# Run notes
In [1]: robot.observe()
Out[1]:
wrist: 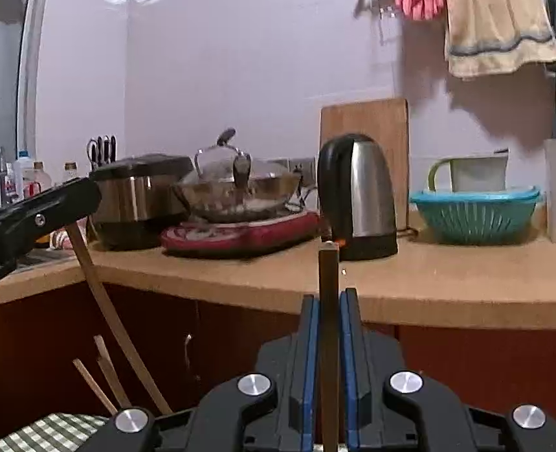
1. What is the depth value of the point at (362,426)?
7.2 cm.
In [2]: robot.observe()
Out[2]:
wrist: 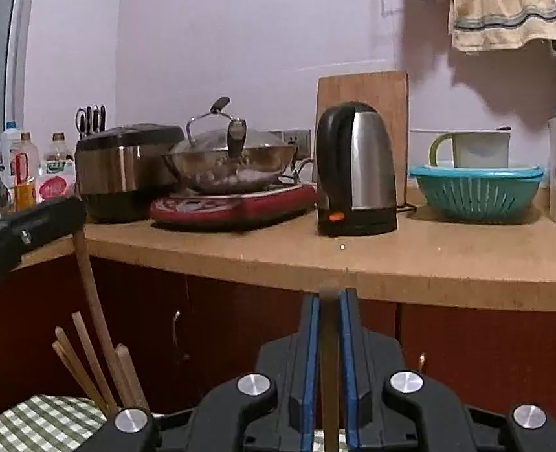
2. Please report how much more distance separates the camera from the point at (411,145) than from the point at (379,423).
86.8 cm.
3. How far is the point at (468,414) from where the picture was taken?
6.6 cm.
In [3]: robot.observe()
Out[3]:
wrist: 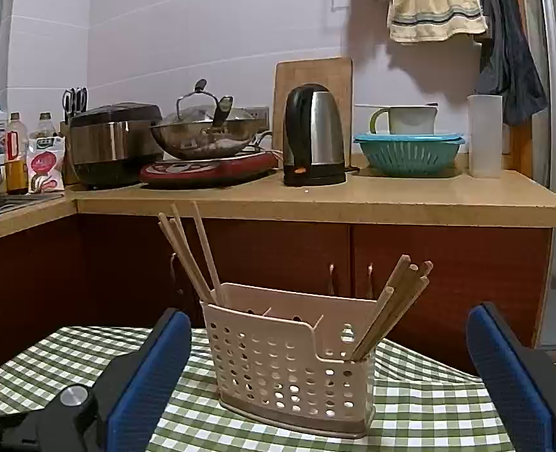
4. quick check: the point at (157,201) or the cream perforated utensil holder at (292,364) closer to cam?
The cream perforated utensil holder at (292,364).
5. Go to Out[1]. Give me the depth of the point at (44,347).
76.2 cm.
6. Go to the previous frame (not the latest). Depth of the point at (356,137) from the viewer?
64.4 cm.
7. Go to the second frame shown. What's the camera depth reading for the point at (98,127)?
114.2 cm.
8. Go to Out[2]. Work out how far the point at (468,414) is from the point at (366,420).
2.0 cm.
